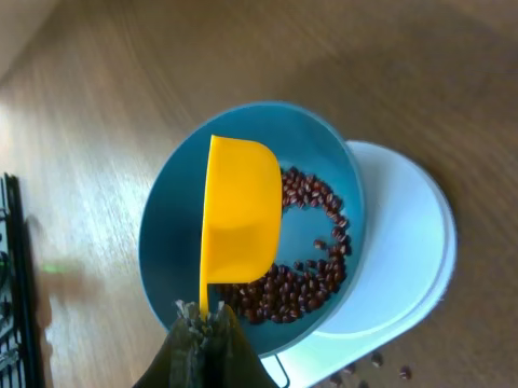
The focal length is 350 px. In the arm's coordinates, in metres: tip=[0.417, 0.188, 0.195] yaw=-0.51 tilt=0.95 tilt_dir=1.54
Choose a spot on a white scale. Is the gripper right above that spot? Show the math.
White scale: pixel (399, 285)
Spot straight below the gripper: (352, 328)
Error right in the image ≈ 0.033 m
Error up in the image ≈ 0.025 m
Image right, in the arm's axes = (cos(yaw), sin(yaw)) = (cos(-0.51), sin(-0.51)) = (0.873, -0.488)
Image up, in the arm's axes = (-sin(yaw), cos(yaw)) = (0.488, 0.873)
Move = error right * image right + error up * image up = 0.033 * (0.873, -0.488) + 0.025 * (0.488, 0.873) = (0.041, 0.006) m
Target = tip + move = (0.417, 0.188) + (0.041, 0.006) = (0.458, 0.194) m
Length of the move = sqrt(0.041^2 + 0.006^2) = 0.041 m
Lined up (within 0.02 m)? 0.041 >= 0.02, so no
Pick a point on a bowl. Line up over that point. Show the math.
Bowl: pixel (305, 143)
Spot straight below the gripper: (352, 328)
Error right in the image ≈ -0.011 m
Error up in the image ≈ 0.129 m
Image right, in the arm's axes = (cos(yaw), sin(yaw)) = (cos(-0.51), sin(-0.51)) = (0.873, -0.488)
Image up, in the arm's axes = (-sin(yaw), cos(yaw)) = (0.488, 0.873)
Move = error right * image right + error up * image up = -0.011 * (0.873, -0.488) + 0.129 * (0.488, 0.873) = (0.053, 0.118) m
Target = tip + move = (0.417, 0.188) + (0.053, 0.118) = (0.470, 0.306) m
Length of the move = sqrt(0.053^2 + 0.118^2) = 0.129 m
Lined up to begin with (within 0.02 m)? 0.129 >= 0.02, so no
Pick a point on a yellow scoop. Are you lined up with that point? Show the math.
Yellow scoop: pixel (241, 230)
Spot straight below the gripper: (352, 328)
Error right in the image ≈ -0.008 m
Error up in the image ≈ 0.035 m
Image right, in the arm's axes = (cos(yaw), sin(yaw)) = (cos(-0.51), sin(-0.51)) = (0.873, -0.488)
Image up, in the arm's axes = (-sin(yaw), cos(yaw)) = (0.488, 0.873)
Move = error right * image right + error up * image up = -0.008 * (0.873, -0.488) + 0.035 * (0.488, 0.873) = (0.010, 0.034) m
Target = tip + move = (0.417, 0.188) + (0.010, 0.034) = (0.427, 0.222) m
Length of the move = sqrt(0.010^2 + 0.034^2) = 0.035 m
Lined up (within 0.02 m)? 0.035 >= 0.02, so no
